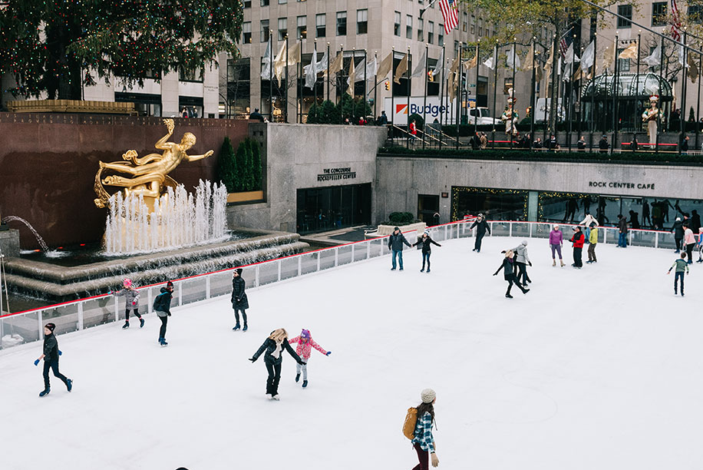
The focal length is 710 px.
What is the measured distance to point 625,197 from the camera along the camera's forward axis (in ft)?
113

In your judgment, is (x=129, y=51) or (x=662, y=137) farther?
(x=662, y=137)

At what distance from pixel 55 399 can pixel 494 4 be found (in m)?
43.8

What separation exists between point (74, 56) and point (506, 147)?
78.2 ft

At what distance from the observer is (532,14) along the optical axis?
152ft

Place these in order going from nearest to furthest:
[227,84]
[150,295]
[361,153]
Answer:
[150,295]
[361,153]
[227,84]

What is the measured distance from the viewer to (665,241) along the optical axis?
29.2 metres

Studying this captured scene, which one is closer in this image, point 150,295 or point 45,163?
point 150,295

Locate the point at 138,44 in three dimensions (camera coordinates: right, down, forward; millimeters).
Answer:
(-7800, -6961, 25440)

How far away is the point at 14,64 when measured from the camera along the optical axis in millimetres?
25438

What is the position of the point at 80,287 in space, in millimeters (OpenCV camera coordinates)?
(-7736, 1500, 19958)

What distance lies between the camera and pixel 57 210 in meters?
24.6

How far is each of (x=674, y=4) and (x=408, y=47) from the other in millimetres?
33847

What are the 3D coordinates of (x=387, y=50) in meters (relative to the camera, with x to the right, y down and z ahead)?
(3.14, -15.99, 60.99)

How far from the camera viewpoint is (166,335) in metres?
15.8

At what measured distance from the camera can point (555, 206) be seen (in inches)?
1481

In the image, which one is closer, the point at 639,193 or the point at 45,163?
the point at 45,163

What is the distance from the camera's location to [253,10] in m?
68.4

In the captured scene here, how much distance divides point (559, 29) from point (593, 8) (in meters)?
2.30

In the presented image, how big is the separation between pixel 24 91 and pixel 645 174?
27648 millimetres

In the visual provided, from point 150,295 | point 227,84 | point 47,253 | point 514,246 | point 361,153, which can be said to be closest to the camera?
point 150,295

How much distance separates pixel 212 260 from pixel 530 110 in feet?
78.7

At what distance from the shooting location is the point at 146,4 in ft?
81.6
